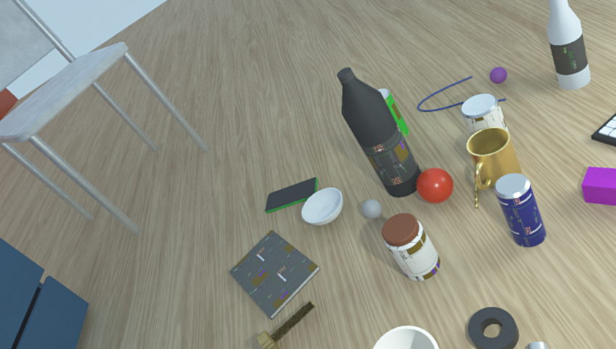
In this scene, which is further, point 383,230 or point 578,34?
point 578,34

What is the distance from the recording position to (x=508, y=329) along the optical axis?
68.3 cm

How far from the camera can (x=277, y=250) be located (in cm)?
108.7

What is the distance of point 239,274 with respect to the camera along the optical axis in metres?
1.094

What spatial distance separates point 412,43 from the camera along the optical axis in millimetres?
1489

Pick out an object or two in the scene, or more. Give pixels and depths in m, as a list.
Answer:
- mug (495,161): 0.856 m
- ball (498,75): 1.100 m
- book (274,273): 1.037 m
- jar (410,246): 0.779 m

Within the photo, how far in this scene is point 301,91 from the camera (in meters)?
1.655

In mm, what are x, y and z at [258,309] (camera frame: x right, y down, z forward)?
(-105, 289, 996)

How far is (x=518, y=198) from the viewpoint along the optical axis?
0.705m

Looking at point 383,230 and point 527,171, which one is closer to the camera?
point 383,230

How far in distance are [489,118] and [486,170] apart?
0.362ft

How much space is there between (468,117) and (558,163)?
184mm

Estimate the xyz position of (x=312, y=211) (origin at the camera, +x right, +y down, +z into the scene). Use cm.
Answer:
(1.1, 8.9, 111.9)

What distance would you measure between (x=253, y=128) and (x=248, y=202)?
40.3 centimetres

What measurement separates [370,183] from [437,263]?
0.319 metres

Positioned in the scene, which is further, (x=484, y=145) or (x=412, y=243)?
(x=484, y=145)

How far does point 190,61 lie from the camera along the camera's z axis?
267.1 cm

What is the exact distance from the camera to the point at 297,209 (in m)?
1.178
